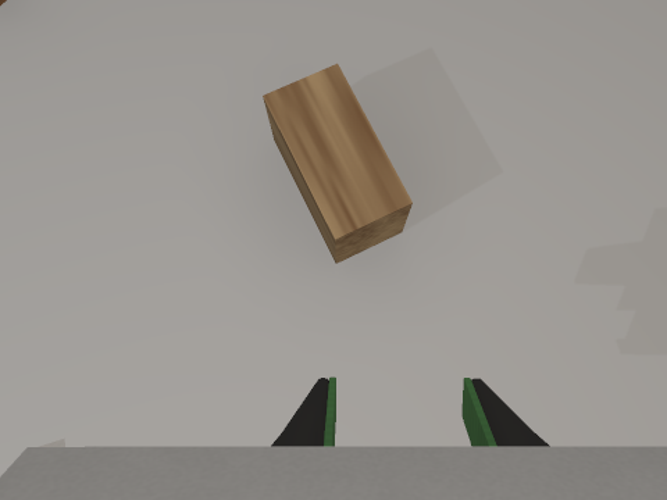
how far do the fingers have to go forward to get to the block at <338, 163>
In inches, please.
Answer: About 2.8 inches.
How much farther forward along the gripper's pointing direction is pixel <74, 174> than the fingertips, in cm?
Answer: About 10.5 centimeters.
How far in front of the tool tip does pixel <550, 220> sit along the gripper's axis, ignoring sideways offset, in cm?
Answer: About 10.0 centimeters.
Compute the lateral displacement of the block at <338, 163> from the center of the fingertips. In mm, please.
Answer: 15 millimeters to the left.
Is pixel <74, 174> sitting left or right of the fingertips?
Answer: Left.
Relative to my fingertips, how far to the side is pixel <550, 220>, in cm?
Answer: 6.2 centimeters to the right.
